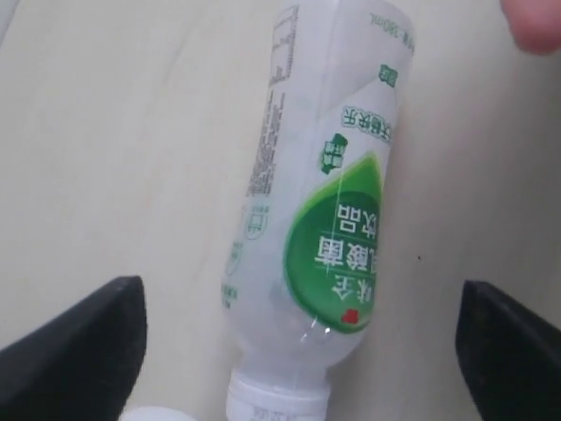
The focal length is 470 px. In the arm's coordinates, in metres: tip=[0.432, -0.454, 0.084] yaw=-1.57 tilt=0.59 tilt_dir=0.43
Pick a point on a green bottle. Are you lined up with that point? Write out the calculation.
Green bottle: at (315, 220)
Going straight down, the gripper lands at: (346, 300)
Offset right in the image: about -0.010 m
Offset up in the image: about 0.028 m
Image right, in the arm's axes = (cos(yaw), sin(yaw)) = (cos(-1.57), sin(-1.57)) = (0.001, -1.000)
Image up, in the arm's axes = (-sin(yaw), cos(yaw)) = (1.000, 0.001)
Move = offset right * image right + offset up * image up = -0.010 * (0.001, -1.000) + 0.028 * (1.000, 0.001) = (0.028, 0.010) m
Target = tip + move = (0.432, -0.454) + (0.028, 0.010) = (0.460, -0.444) m
Distance to move = sqrt(0.028^2 + 0.010^2) = 0.030 m
Lined up (within 0.02 m)? 0.030 >= 0.02, so no
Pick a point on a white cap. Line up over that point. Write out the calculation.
White cap: at (279, 404)
Going straight down, the gripper lands at: (346, 300)
Offset right in the image: about -0.026 m
Offset up in the image: about -0.038 m
Image right, in the arm's axes = (cos(yaw), sin(yaw)) = (cos(-1.57), sin(-1.57)) = (0.001, -1.000)
Image up, in the arm's axes = (-sin(yaw), cos(yaw)) = (1.000, 0.001)
Move = offset right * image right + offset up * image up = -0.026 * (0.001, -1.000) + (-0.038) * (1.000, 0.001) = (-0.038, 0.026) m
Target = tip + move = (0.432, -0.454) + (-0.038, 0.026) = (0.394, -0.428) m
Distance to move = sqrt((-0.038)^2 + 0.026^2) = 0.046 m
Lined up before the move (within 0.02 m)? 0.046 >= 0.02, so no
